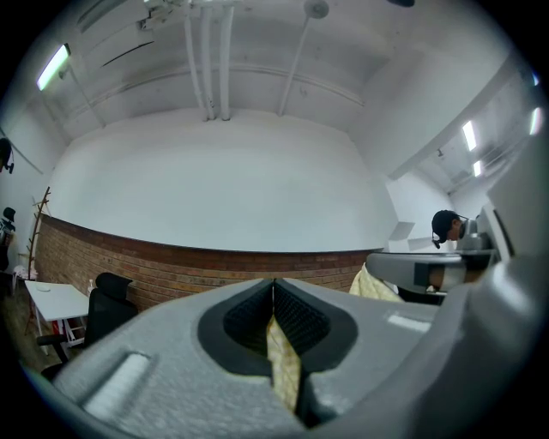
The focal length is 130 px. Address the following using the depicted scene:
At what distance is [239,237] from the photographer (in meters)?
0.82

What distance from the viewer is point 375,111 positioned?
1.09 metres

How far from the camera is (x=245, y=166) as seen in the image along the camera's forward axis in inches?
39.85

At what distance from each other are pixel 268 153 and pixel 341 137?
3.883 feet

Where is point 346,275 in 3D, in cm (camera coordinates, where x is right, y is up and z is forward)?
(62.0, -51.8, 99.8)

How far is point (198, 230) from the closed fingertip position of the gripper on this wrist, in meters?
0.84

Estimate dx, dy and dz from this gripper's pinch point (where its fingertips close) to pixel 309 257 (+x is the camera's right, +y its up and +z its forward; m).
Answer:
(0.262, -0.274, 0.881)

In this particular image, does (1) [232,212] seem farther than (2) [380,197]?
No

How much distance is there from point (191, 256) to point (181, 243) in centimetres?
14.2

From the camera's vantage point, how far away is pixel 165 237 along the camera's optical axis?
70.9 centimetres

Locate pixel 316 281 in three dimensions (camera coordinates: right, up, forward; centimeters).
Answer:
(32.8, -51.4, 93.6)

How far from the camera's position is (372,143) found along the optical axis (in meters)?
1.25

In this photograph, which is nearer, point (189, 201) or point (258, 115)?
point (189, 201)

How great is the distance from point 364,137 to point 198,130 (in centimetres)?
198.2

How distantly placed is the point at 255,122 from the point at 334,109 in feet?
3.46

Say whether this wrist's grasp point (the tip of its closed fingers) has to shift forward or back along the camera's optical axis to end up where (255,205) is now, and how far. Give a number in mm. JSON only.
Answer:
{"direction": "forward", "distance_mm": 808}

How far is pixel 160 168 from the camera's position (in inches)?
33.61

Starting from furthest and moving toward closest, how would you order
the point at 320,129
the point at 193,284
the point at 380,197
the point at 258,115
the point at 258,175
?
1. the point at 320,129
2. the point at 258,115
3. the point at 380,197
4. the point at 258,175
5. the point at 193,284

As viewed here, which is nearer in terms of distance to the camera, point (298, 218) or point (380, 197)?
point (298, 218)

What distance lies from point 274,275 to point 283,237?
0.29 meters

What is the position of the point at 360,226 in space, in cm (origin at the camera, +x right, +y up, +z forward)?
(77.5, -9.1, 105.4)

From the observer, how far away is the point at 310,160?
1.19m

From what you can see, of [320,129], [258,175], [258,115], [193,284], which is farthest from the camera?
[320,129]

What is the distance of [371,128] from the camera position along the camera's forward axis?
1.21m

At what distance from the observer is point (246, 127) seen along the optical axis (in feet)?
3.92

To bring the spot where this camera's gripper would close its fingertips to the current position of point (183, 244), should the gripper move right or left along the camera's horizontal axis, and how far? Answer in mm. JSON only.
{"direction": "left", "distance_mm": 605}

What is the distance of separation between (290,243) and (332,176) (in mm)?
802
